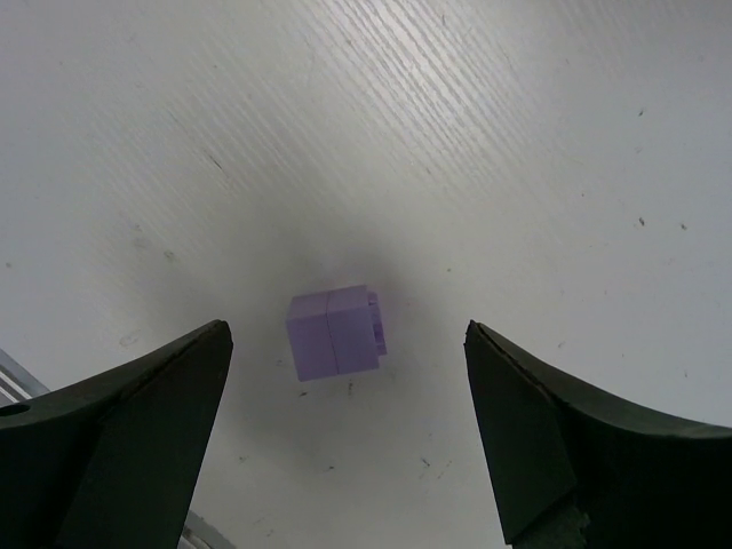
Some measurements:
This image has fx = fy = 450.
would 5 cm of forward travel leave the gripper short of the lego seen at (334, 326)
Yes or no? no
